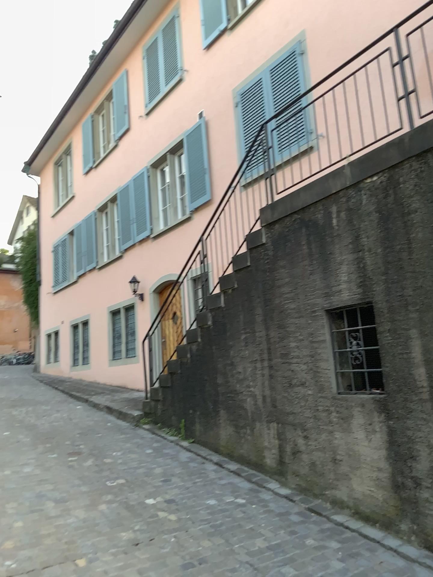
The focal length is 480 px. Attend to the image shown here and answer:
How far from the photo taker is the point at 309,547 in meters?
3.35

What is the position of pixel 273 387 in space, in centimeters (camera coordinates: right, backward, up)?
(55, -477, -100)

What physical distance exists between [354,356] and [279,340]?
0.82 m

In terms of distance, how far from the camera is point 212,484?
15.0ft

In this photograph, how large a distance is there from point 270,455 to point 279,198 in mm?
2549

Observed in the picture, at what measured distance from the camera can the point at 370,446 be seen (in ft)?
12.3

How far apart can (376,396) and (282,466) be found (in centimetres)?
141

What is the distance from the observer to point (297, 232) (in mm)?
4535

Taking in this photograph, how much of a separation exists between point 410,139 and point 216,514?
325 cm

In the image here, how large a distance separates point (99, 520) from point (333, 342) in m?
2.41

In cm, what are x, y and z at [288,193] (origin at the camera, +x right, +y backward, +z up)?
(70, -470, 91)

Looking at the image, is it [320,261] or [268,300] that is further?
[268,300]

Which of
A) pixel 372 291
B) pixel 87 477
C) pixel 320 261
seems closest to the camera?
pixel 372 291

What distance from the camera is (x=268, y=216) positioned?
16.0 ft

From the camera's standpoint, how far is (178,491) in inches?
172

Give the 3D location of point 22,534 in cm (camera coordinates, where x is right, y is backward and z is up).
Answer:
(-139, -343, -177)

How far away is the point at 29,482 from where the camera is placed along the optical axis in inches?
180

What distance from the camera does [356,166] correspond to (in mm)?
3959

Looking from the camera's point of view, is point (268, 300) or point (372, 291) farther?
point (268, 300)

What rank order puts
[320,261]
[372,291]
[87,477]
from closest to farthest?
[372,291], [320,261], [87,477]

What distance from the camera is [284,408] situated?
462 centimetres

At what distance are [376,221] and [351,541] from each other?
2390 millimetres
